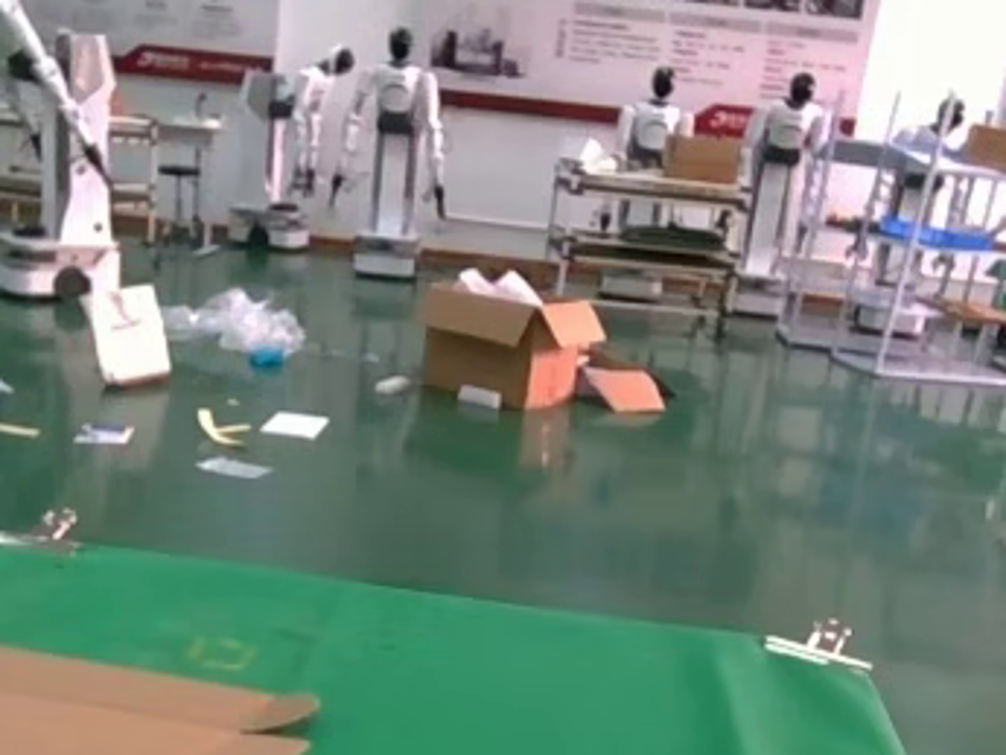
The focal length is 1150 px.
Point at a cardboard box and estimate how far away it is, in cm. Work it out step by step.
Pixel: (698, 158)
Edge pixels: (666, 161), (742, 161)
Size in the image = 742 − 666 = 76 px
True size ≈ 42.9 cm
Distance from the camera = focal length × true size / size in the image = 1150 × 42.9 / 76 = 649.1 cm
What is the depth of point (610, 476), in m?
3.950
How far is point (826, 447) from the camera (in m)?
4.601
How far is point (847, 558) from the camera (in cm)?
346.4
